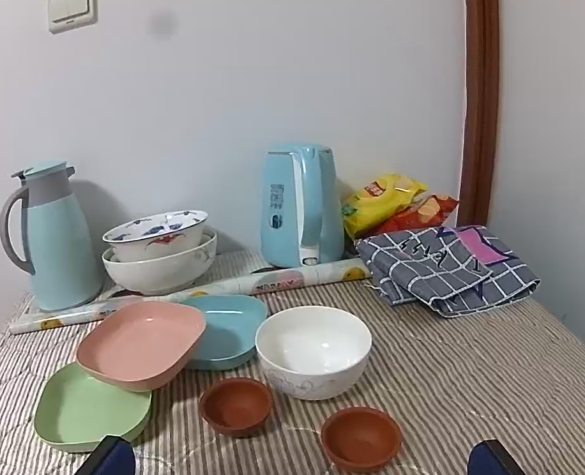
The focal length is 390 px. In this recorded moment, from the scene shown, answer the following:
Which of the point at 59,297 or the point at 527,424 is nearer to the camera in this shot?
the point at 527,424

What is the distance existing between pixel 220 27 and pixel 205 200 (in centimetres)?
33.2

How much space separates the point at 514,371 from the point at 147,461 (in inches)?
17.21

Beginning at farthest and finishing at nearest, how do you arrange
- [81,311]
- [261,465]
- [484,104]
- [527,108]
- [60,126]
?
[484,104]
[527,108]
[60,126]
[81,311]
[261,465]

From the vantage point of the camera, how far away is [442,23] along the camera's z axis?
0.728 metres

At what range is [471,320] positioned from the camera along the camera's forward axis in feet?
1.704

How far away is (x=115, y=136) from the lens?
64.8 cm

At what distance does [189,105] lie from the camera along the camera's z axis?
0.669 m

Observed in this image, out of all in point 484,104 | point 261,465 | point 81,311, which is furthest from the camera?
point 484,104

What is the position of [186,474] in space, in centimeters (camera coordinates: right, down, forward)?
(-9.9, 20.9, 29.9)

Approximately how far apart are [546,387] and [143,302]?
1.705 feet

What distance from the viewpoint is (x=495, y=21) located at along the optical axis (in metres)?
0.684

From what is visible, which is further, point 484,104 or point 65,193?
point 484,104

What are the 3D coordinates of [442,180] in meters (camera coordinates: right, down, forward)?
(0.339, -0.143, 0.857)

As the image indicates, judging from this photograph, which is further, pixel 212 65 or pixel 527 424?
pixel 212 65

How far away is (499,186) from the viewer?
2.617ft

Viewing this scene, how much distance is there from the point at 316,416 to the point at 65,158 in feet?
2.015

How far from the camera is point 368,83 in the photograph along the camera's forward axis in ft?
2.432

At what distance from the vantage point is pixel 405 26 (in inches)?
28.15

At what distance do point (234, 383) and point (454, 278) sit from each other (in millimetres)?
372

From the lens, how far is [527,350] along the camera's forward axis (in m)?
0.449

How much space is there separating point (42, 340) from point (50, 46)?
512 millimetres

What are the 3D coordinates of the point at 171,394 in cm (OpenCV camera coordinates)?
(-13.9, 17.1, 40.2)
